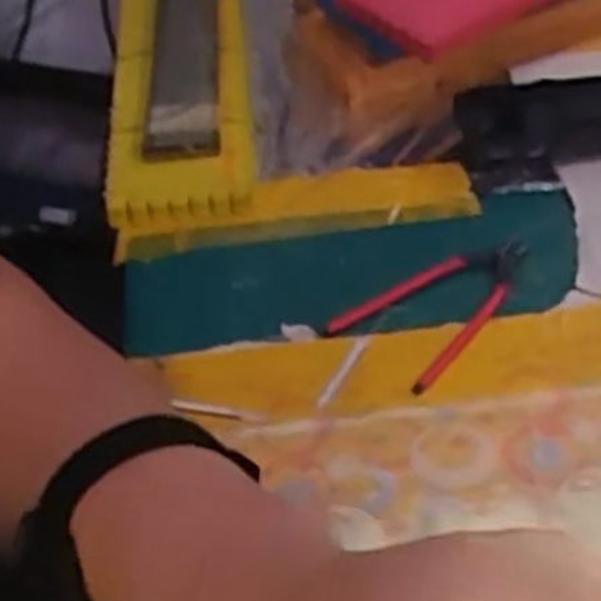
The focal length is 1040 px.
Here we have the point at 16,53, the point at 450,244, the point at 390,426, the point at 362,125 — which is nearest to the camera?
the point at 390,426

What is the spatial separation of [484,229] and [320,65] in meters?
0.196

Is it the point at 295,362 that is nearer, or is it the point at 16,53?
the point at 295,362

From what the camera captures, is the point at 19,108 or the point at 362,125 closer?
the point at 362,125

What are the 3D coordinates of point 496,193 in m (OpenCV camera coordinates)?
(0.115, -0.062, 0.610)

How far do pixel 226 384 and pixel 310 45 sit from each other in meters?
0.331

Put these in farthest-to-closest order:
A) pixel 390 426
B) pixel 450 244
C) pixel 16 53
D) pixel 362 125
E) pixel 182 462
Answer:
pixel 16 53
pixel 362 125
pixel 450 244
pixel 390 426
pixel 182 462

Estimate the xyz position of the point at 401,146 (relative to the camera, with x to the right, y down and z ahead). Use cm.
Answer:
(6.4, -9.8, 66.4)

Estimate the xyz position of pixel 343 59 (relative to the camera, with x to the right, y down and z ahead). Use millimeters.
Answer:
(28, -158, 690)

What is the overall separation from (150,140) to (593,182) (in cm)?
26.6

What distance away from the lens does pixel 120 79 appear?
0.685 m

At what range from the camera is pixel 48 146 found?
1138 millimetres

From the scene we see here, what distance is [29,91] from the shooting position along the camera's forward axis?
1.117 metres

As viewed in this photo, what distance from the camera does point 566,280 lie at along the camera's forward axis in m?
0.545

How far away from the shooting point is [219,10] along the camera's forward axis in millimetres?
771

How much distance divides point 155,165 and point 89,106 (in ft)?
1.645

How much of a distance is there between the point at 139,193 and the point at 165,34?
0.177 m

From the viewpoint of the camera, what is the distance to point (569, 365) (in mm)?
498

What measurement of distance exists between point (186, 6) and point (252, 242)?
0.251m

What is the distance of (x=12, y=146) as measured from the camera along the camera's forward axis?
1.164 m

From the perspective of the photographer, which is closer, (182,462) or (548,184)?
(182,462)

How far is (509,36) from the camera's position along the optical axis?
2.354 feet

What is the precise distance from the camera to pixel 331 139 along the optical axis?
68.6 centimetres
